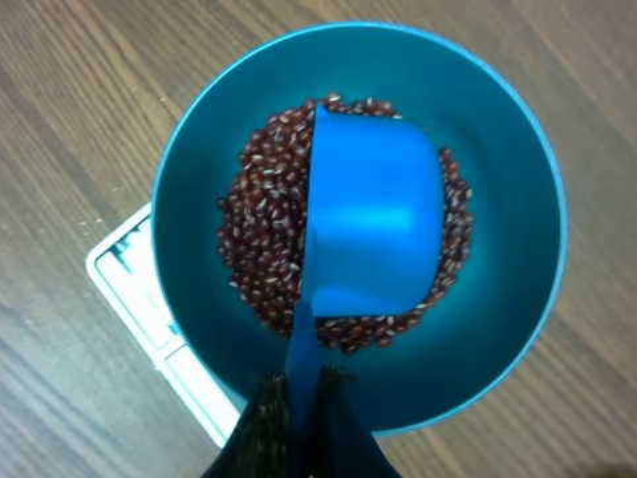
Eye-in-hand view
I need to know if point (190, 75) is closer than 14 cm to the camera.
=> no
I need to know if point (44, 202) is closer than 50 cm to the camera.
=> yes
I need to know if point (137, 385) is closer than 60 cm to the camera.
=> yes
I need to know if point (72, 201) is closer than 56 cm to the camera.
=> yes
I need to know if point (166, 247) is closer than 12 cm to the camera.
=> no
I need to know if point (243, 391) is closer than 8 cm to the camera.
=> no
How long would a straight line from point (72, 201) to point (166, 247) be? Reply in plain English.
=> Estimated: 13.6 cm.
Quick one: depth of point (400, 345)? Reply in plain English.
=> Roughly 22.6 cm.
